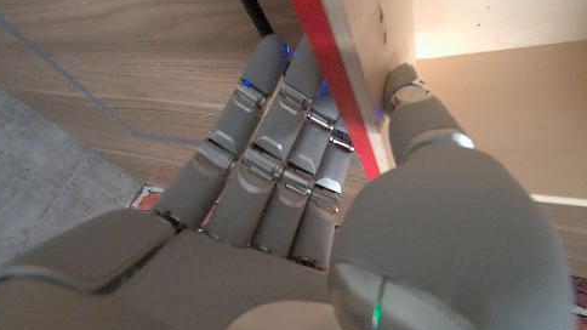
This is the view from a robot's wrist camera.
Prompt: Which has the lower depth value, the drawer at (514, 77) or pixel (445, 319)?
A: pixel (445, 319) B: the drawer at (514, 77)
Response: A

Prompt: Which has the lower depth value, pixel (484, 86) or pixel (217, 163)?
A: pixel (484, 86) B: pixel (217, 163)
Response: B

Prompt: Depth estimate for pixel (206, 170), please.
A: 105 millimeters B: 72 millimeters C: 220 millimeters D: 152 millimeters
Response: A

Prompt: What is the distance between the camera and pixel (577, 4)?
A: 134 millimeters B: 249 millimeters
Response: A

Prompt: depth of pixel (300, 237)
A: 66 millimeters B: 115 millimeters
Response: B

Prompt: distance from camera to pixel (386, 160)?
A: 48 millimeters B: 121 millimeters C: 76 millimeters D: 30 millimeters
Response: B

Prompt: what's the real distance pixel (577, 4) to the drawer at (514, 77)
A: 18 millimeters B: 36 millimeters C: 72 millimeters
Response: B

